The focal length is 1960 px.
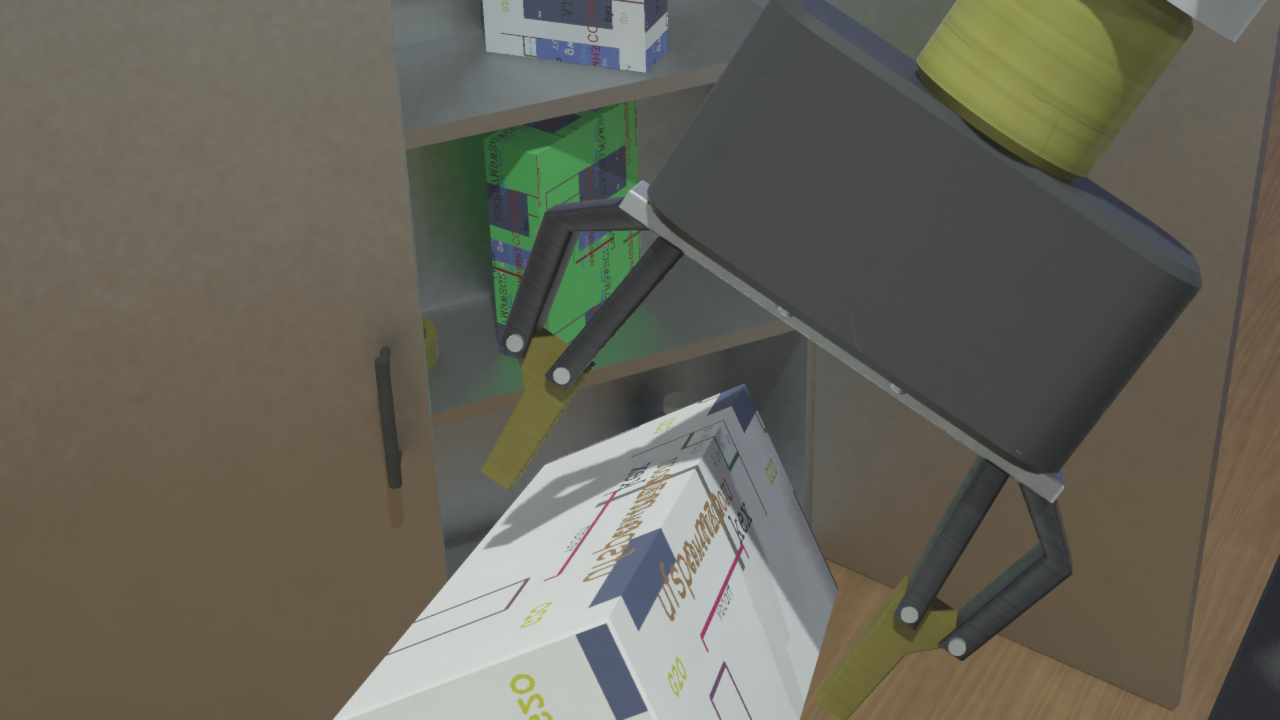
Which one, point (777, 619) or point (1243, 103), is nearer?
point (777, 619)

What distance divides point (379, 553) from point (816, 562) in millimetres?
1036

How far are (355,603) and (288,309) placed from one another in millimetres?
286

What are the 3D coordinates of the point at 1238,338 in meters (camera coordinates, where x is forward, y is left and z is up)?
(2.395, -0.731, 0.026)

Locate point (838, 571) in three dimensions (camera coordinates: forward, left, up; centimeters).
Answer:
(202.5, -20.5, -21.8)

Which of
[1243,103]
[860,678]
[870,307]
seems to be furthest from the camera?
[1243,103]

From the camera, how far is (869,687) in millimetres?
523

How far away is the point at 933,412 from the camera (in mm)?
498

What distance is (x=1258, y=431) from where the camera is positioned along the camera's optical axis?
222.2 centimetres

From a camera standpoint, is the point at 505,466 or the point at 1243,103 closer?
the point at 505,466

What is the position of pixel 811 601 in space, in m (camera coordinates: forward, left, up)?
(0.593, -0.052, -0.073)

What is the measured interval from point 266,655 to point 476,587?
47.19 inches

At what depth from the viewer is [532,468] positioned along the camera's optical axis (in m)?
2.066

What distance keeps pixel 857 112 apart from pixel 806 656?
17.3cm

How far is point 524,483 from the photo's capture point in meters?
2.071

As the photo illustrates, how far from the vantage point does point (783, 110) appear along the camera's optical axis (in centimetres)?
47.2

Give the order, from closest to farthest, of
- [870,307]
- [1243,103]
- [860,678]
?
[870,307], [860,678], [1243,103]

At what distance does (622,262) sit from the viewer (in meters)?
1.867

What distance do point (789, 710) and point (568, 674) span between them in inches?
4.43

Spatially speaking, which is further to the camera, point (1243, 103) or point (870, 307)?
point (1243, 103)

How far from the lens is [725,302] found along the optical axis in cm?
191.6

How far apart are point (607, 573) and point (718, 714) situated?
1.74 inches

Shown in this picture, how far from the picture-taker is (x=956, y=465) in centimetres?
186.9
